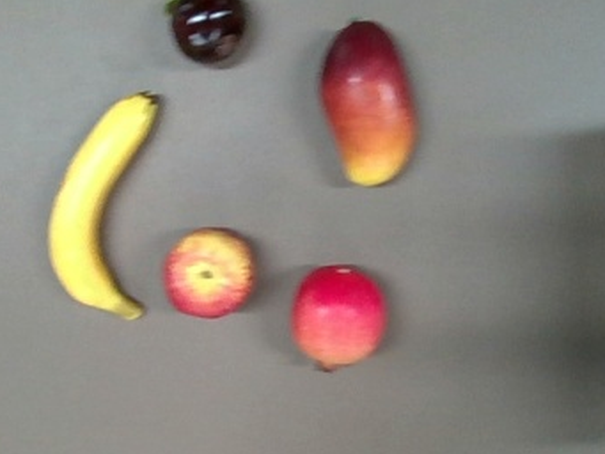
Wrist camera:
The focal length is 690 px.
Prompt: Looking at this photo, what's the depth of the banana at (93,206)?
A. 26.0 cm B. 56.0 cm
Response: B.

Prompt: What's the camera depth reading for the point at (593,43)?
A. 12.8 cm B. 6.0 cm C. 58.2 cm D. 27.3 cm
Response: C.

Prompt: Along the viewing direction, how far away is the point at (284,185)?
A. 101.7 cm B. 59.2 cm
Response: B.

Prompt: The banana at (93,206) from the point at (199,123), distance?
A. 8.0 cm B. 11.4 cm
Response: B.

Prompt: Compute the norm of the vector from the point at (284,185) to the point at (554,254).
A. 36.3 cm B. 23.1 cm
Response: B.

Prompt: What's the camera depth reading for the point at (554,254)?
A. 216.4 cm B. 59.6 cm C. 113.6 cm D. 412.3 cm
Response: B.

